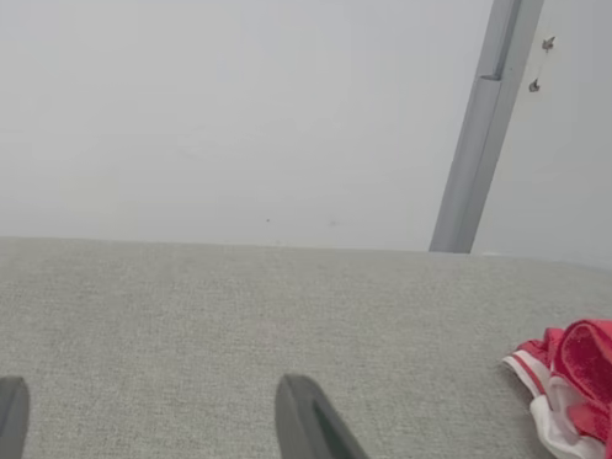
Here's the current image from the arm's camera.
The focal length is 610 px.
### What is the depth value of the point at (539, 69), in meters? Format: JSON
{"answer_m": 0.708}

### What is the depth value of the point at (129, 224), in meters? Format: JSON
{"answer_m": 0.620}

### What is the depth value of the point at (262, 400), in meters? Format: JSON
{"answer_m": 0.286}

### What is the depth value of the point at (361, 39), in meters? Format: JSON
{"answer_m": 0.597}

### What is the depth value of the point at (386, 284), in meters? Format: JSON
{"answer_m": 0.420}

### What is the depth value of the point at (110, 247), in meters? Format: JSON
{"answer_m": 0.420}

